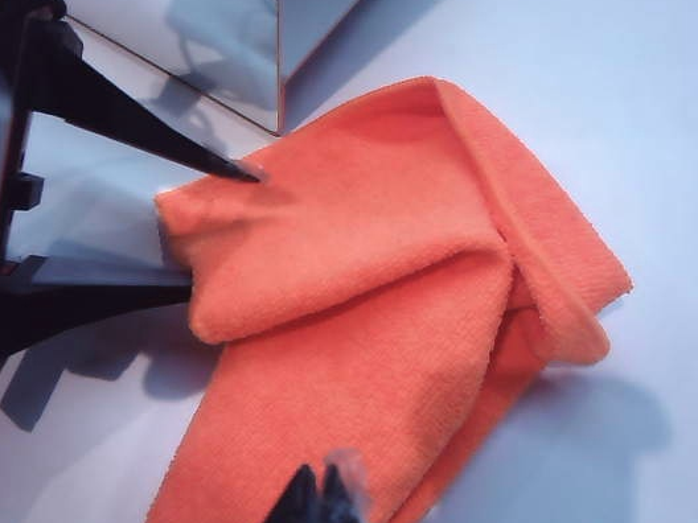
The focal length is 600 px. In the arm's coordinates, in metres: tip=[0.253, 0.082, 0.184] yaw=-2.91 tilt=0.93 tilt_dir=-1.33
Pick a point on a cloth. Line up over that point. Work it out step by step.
Cloth: pixel (384, 311)
Going straight down, the gripper lands at: (357, 479)
Error right in the image ≈ 0.008 m
Error up in the image ≈ 0.057 m
Image right, in the arm's axes = (cos(yaw), sin(yaw)) = (cos(-2.91), sin(-2.91)) = (-0.973, -0.230)
Image up, in the arm's axes = (-sin(yaw), cos(yaw)) = (0.230, -0.973)
Move = error right × image right + error up × image up = 0.008 × (-0.973, -0.230) + 0.057 × (0.230, -0.973) = (0.005, -0.057) m
Target = tip + move = (0.253, 0.082) + (0.005, -0.057) = (0.258, 0.025) m
Length of the move = √(0.005² + (-0.057)²) = 0.057 m
Already lined up (within 0.02 m)? 0.057 ≥ 0.02, so no
